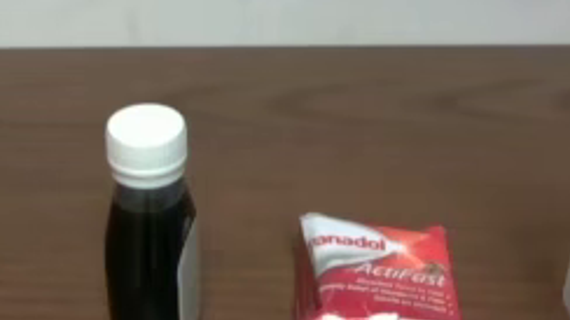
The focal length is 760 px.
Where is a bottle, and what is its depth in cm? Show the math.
Pixel: (153, 216)
Edge pixels: (107, 241), (198, 237)
Apparent size = √((198 - 107)² + (241 - 237)²) = 91 px
Actual size ≈ 3.6 cm
Distance = focal length × actual size / apparent size = 760 × 3.6 / 91 = 30.1 cm
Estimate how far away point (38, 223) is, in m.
0.417
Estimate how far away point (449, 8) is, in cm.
60.5
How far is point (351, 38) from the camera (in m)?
0.618
